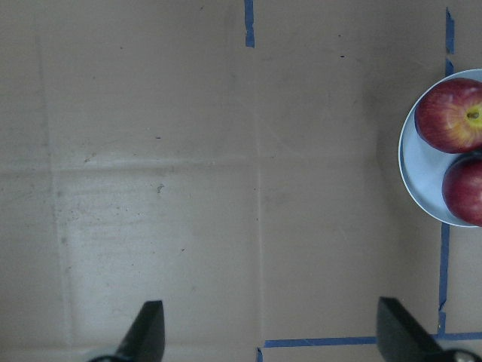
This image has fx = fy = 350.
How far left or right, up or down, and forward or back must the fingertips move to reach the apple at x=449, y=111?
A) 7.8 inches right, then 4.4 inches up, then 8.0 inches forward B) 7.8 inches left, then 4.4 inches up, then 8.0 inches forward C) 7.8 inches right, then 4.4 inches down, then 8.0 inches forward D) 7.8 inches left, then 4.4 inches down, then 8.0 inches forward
A) 7.8 inches right, then 4.4 inches up, then 8.0 inches forward
